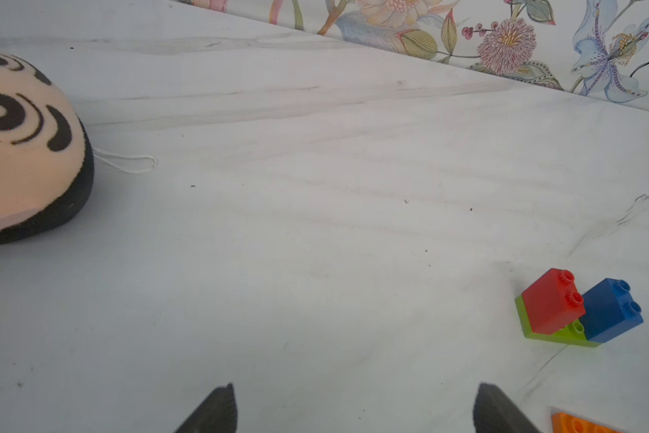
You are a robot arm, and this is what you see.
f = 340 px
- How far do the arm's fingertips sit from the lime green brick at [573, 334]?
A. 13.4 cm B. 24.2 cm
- B. 24.2 cm
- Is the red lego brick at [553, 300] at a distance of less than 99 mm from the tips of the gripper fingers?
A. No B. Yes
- A. No
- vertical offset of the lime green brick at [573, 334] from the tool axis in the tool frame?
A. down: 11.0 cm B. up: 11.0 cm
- A. down: 11.0 cm
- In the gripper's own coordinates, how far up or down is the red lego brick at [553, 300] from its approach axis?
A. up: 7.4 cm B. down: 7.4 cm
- B. down: 7.4 cm
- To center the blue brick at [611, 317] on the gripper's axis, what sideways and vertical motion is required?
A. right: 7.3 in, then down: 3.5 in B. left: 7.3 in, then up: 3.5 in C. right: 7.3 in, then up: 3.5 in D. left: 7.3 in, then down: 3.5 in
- A. right: 7.3 in, then down: 3.5 in
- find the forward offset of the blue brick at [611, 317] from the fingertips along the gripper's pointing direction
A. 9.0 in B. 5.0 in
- B. 5.0 in
